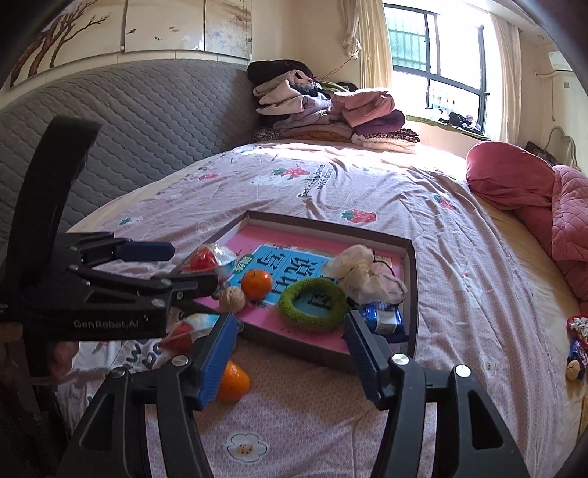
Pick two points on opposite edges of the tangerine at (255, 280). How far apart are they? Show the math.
Actual size ≈ 3.5 cm
Endpoints: (249, 271), (265, 296)
Size in the image = √((265 − 249)² + (296 − 271)²) = 30 px
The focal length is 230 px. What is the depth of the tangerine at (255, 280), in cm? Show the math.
Depth = focal length × actual size / size in the image = 230 × 3.5 / 30 = 26.8 cm
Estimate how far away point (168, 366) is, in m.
0.068
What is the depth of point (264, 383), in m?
0.186
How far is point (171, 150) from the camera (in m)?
0.785
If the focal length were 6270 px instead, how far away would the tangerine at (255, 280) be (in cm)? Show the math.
Depth = focal length × actual size / size in the image = 6270 × 3.5 / 30 = 731.5 cm
